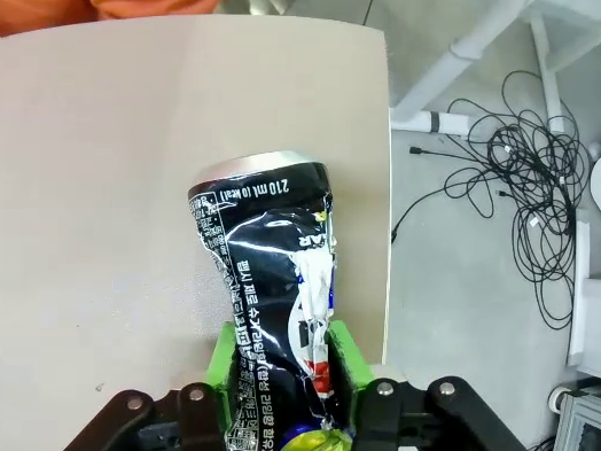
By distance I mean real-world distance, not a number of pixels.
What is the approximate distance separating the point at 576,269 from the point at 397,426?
4.366 feet

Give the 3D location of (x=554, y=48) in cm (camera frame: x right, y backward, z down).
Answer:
(92.6, -120.0, -63.2)

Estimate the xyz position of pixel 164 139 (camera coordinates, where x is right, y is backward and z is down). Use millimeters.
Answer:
(-60, -174, -38)

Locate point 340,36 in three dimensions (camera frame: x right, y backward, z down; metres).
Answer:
(0.020, -0.182, -0.090)

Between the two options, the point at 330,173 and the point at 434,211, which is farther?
the point at 434,211

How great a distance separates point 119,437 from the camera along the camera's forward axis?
80 millimetres

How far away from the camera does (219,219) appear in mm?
121

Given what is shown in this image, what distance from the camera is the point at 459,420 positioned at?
0.087 m

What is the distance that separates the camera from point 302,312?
12.4cm

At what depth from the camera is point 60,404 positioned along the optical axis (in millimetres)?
161

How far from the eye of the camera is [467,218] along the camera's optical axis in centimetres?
110.6

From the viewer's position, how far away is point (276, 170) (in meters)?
0.123

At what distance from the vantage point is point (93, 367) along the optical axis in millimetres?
164

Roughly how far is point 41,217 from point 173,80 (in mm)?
89

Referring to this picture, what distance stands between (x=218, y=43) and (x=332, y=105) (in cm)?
6.1

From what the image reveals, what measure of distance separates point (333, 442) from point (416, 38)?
1256 millimetres

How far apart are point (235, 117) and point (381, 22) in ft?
3.777

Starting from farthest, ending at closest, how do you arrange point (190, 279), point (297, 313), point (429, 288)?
point (429, 288)
point (190, 279)
point (297, 313)

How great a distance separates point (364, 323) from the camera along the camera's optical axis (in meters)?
0.174

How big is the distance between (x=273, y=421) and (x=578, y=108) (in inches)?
59.93

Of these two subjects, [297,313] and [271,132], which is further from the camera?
[271,132]

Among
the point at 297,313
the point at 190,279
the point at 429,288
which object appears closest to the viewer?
the point at 297,313

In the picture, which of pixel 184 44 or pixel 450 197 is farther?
pixel 450 197
